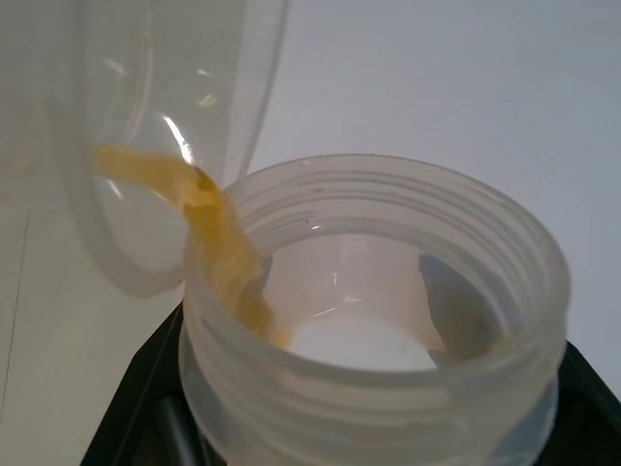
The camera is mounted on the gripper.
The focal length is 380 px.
Query: So how far away from us is the spot at pixel <136, 365> in this picture?
Result: 69 millimeters
Query: camera to the spot at pixel <121, 401> distance pls
Result: 64 millimeters
Query: What is the distance between the spot at pixel <136, 365> and the spot at pixel <121, 401>, measured point to point?
Result: 7 millimeters
